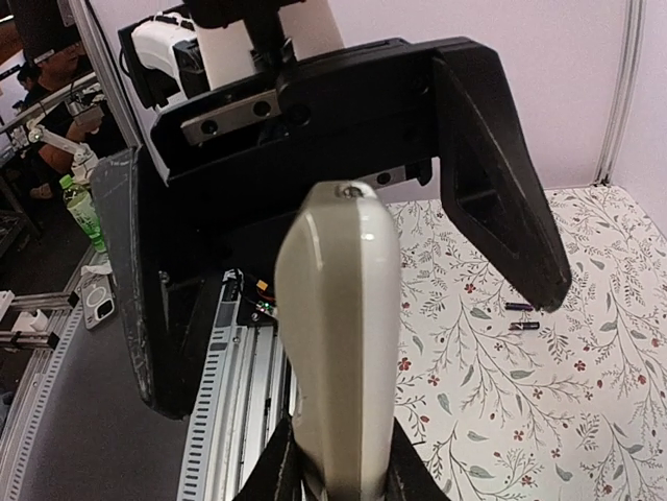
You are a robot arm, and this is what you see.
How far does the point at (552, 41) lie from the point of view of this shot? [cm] 49.9 cm
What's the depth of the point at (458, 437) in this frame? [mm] 363 mm
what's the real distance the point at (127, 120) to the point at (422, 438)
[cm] 72.8 cm
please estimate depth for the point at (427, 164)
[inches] 5.7 in
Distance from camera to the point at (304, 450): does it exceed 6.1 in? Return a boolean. false
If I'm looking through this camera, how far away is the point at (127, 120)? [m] 0.585 m
